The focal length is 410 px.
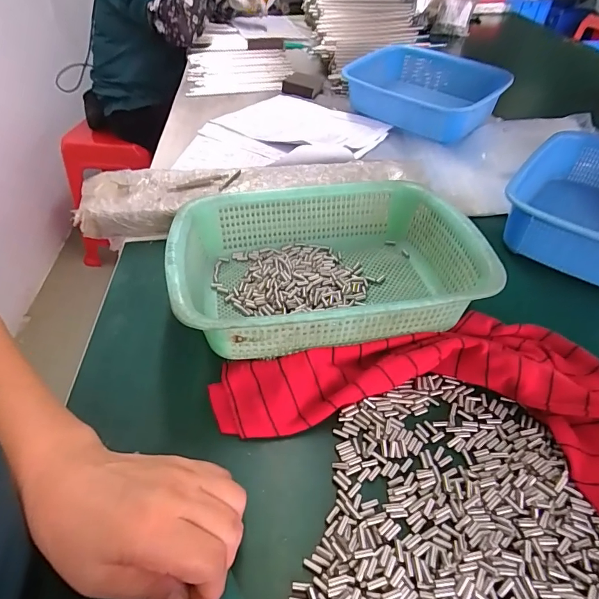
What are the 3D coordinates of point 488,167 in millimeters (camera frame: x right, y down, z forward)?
(303, -212, 664)

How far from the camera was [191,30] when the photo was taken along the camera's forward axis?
1.091 meters

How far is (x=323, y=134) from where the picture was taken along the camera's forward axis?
30.51 inches

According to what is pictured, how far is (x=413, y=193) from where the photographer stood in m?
0.494

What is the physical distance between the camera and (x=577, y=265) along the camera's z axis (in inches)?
19.11

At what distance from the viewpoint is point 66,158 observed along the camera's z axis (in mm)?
1398

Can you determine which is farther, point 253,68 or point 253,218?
point 253,68

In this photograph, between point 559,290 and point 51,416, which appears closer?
point 51,416

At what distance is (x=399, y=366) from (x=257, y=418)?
0.128 meters

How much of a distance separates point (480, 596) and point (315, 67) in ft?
3.901

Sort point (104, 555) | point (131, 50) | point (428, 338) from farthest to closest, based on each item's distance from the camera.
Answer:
point (131, 50) → point (428, 338) → point (104, 555)

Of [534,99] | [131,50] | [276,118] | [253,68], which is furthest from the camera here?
[534,99]

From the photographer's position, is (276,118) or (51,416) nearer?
(51,416)

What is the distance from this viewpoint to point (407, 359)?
0.359 meters

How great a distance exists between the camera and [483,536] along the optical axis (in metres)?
0.282

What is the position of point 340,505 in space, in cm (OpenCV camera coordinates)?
(2.9, 14.8, 29.9)

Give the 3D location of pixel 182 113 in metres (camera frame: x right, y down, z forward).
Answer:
(-0.247, -0.393, 0.877)

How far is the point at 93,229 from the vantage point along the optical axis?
1.714ft

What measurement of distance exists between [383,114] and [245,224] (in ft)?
1.561

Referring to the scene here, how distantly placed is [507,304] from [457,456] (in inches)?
12.01

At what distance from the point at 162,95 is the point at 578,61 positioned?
123.6cm

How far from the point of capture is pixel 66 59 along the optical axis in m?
1.418

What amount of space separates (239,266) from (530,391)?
0.319 m
